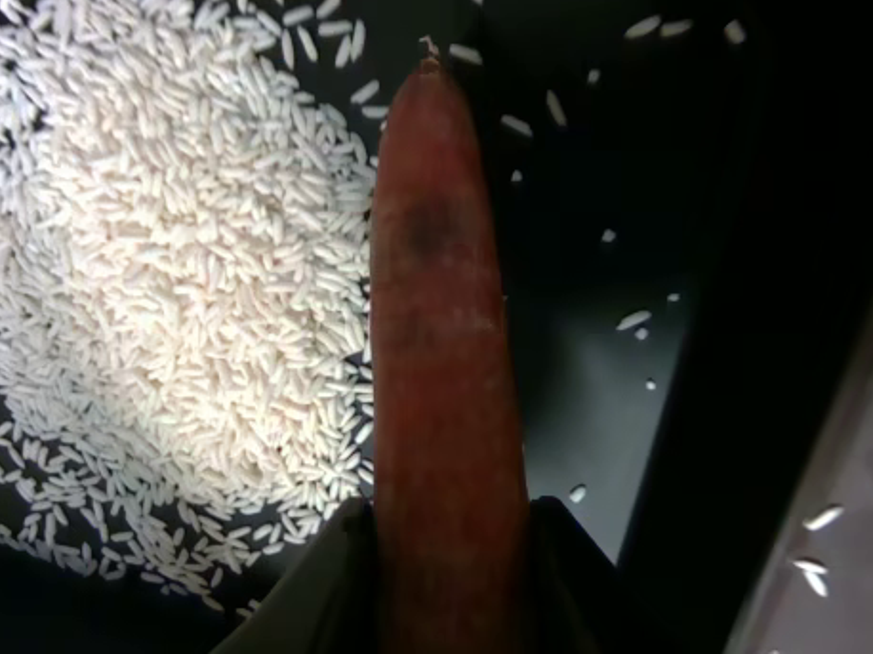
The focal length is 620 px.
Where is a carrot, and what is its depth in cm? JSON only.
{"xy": [448, 441], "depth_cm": 7.8}
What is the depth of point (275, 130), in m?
0.123
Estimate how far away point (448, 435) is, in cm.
7.8
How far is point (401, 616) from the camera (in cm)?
7.6
